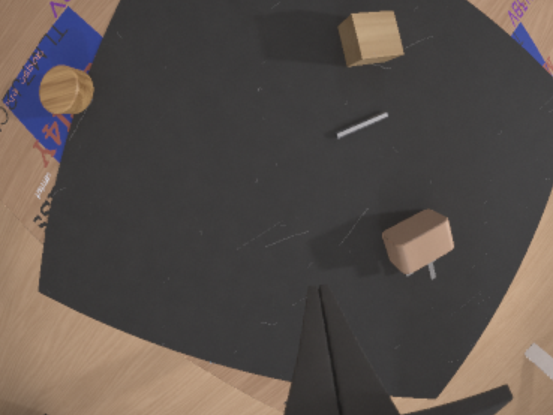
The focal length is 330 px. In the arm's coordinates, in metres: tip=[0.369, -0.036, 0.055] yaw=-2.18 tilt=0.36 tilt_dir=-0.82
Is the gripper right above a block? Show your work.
Block: at (370, 38)
Going straight down, the gripper lands at: (283, 218)
Offset right in the image ≈ 0.053 m
Offset up in the image ≈ 0.118 m
Image right, in the arm's axes = (cos(yaw), sin(yaw)) = (cos(-2.18), sin(-2.18)) = (-0.572, -0.820)
Image up, in the arm's axes = (-sin(yaw), cos(yaw)) = (0.820, -0.572)
Move = offset right × image right + offset up × image up = 0.053 × (-0.572, -0.820) + 0.118 × (0.820, -0.572) = (0.066, -0.111) m
New position = tip + move = (0.369, -0.036) + (0.066, -0.111) = (0.435, -0.147) m
Distance to move = √(0.066² + (-0.111)²) = 0.129 m
Lined up (within 0.02 m)? 0.129 ≥ 0.02, so no
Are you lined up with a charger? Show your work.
Charger: at (418, 241)
Going straight down, the gripper lands at: (283, 218)
Offset right in the image ≈ 0.087 m
Offset up in the image ≈ -0.013 m
Image right, in the arm's axes = (cos(yaw), sin(yaw)) = (cos(-2.18), sin(-2.18)) = (-0.572, -0.820)
Image up, in the arm's axes = (-sin(yaw), cos(yaw)) = (0.820, -0.572)
Move = offset right × image right + offset up × image up = 0.087 × (-0.572, -0.820) + (-0.013) × (0.820, -0.572) = (-0.060, -0.064) m
New position = tip + move = (0.369, -0.036) + (-0.060, -0.064) = (0.309, -0.100) m
Distance to move = √((-0.060)² + (-0.064)²) = 0.088 m
Lined up (within 0.02 m)? 0.088 ≥ 0.02, so no
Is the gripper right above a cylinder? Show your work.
Cylinder: at (65, 90)
Going straight down, the gripper lands at: (283, 218)
Offset right in the image ≈ -0.137 m
Offset up in the image ≈ 0.096 m
Image right, in the arm's axes = (cos(yaw), sin(yaw)) = (cos(-2.18), sin(-2.18)) = (-0.572, -0.820)
Image up, in the arm's axes = (-sin(yaw), cos(yaw)) = (0.820, -0.572)
Move = offset right × image right + offset up × image up = -0.137 × (-0.572, -0.820) + 0.096 × (0.820, -0.572) = (0.157, 0.057) m
New position = tip + move = (0.369, -0.036) + (0.157, 0.057) = (0.526, 0.021) m
Distance to move = √(0.157² + 0.057²) = 0.167 m
Lined up (within 0.02 m)? 0.167 ≥ 0.02, so no
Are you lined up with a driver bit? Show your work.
Driver bit: at (360, 125)
Going straight down, the gripper lands at: (283, 218)
Offset right in the image ≈ 0.053 m
Offset up in the image ≈ 0.064 m
Image right, in the arm's axes = (cos(yaw), sin(yaw)) = (cos(-2.18), sin(-2.18)) = (-0.572, -0.820)
Image up, in the arm's axes = (-sin(yaw), cos(yaw)) = (0.820, -0.572)
Move = offset right × image right + offset up × image up = 0.053 × (-0.572, -0.820) + 0.064 × (0.820, -0.572) = (0.022, -0.080) m
New position = tip + move = (0.369, -0.036) + (0.022, -0.080) = (0.391, -0.116) m
Distance to move = √(0.022² + (-0.080)²) = 0.083 m
Lined up (within 0.02 m)? 0.083 ≥ 0.02, so no
